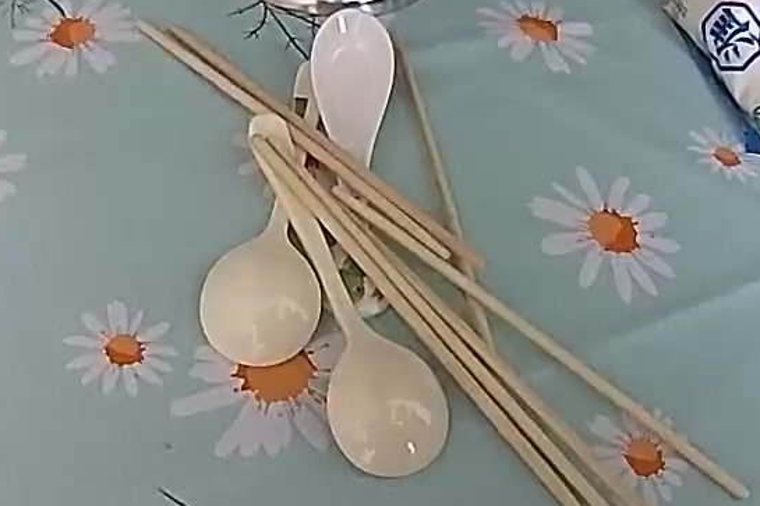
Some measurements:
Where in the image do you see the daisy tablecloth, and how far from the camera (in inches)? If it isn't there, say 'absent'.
[31, 41], 14.8 inches
